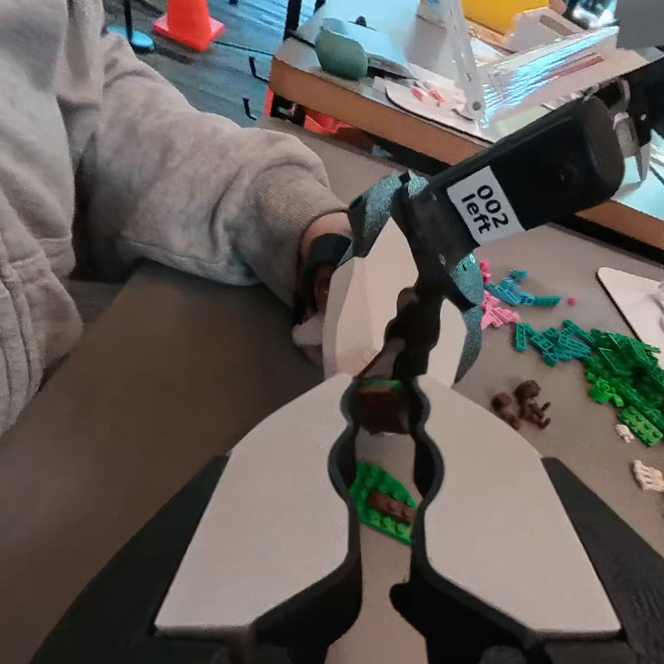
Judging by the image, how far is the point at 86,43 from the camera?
295 millimetres

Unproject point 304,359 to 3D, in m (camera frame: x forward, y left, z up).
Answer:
(0.292, 0.015, -0.021)

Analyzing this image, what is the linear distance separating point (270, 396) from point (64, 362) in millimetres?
101

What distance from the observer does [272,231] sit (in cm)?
29.4

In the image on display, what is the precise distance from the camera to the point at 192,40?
2950mm

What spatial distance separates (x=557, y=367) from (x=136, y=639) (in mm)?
361

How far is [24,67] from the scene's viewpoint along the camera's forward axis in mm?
209

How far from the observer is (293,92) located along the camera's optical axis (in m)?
0.563

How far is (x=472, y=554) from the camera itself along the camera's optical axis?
67 mm

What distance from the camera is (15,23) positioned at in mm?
188

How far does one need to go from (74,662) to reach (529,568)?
0.065 metres

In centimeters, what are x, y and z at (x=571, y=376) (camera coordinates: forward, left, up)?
(34.8, -19.4, -3.8)

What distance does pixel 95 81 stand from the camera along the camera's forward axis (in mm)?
306

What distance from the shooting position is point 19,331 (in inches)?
7.11

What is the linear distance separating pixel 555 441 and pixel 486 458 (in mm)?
238

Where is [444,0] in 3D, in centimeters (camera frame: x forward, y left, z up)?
(53.6, -12.4, 33.5)
